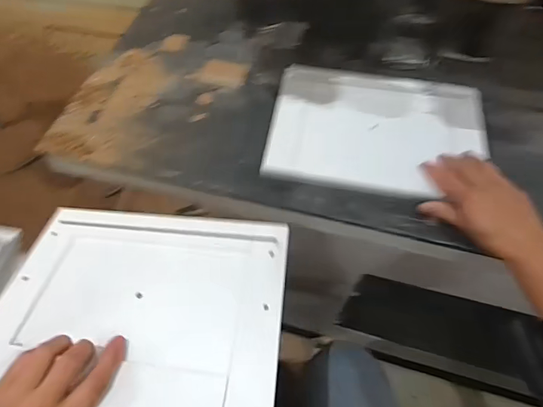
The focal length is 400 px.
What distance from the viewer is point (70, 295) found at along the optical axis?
410 millimetres

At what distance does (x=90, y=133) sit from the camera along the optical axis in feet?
1.876

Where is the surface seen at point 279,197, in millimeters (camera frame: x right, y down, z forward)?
(9, -9, 542)

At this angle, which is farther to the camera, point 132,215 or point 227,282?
point 132,215

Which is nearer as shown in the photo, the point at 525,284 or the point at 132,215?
the point at 525,284

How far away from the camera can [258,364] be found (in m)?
0.357

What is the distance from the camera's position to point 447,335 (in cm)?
132.4

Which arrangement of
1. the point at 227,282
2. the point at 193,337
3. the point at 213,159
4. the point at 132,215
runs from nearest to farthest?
the point at 193,337 < the point at 227,282 < the point at 132,215 < the point at 213,159

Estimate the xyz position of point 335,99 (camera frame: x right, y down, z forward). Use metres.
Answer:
(0.095, -0.159, 0.616)

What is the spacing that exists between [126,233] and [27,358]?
0.183 m

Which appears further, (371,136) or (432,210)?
(371,136)

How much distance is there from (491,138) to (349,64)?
9.74 inches

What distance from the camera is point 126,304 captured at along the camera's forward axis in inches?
16.10

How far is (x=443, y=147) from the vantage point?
0.581m

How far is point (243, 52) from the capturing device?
679mm

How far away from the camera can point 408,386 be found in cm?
115.3

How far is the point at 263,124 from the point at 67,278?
1.096 ft

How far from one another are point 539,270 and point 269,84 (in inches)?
16.65

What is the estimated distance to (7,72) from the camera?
1.610 metres

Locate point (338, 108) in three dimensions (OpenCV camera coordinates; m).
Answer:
(0.099, -0.144, 0.612)

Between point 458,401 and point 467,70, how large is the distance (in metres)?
0.838

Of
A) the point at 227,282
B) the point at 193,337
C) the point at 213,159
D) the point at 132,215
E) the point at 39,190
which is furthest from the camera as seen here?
the point at 39,190

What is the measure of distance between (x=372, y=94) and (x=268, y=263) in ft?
1.080
